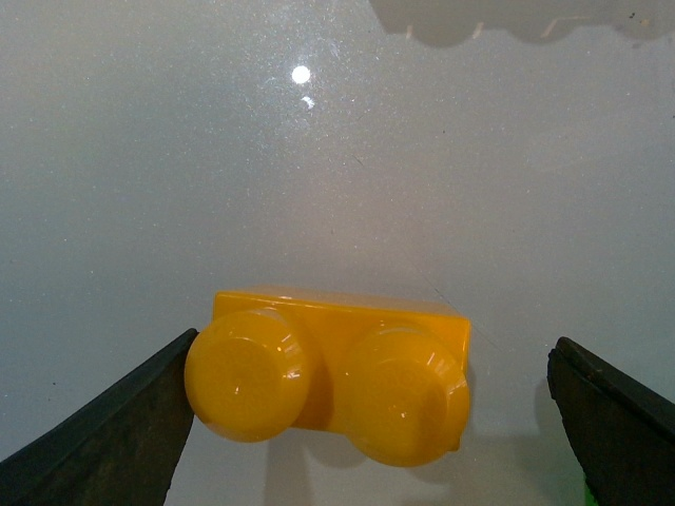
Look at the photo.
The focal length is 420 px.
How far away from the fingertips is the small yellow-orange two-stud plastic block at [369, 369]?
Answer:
0.9in.
